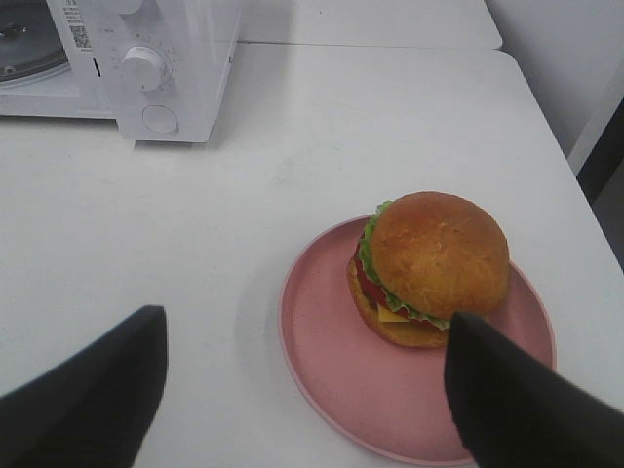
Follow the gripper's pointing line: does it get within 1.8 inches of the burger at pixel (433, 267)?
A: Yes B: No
B

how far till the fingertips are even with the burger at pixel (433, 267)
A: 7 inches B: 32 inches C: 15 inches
A

